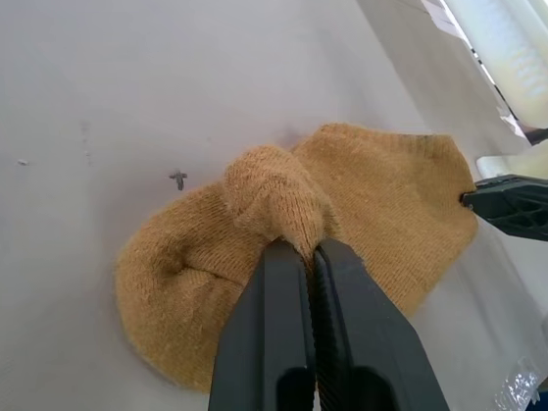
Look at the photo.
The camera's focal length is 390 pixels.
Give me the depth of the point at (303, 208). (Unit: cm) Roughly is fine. 9 cm or so.
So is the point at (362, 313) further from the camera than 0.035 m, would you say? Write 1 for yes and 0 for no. 1
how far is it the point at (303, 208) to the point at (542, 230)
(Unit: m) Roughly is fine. Straight line: 0.18 m.
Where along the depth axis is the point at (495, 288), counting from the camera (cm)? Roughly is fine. 27 cm, roughly.
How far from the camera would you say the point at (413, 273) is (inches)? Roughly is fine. Roughly 6 in from the viewpoint.
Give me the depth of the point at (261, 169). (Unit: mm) Roughly 98 mm from the viewpoint.
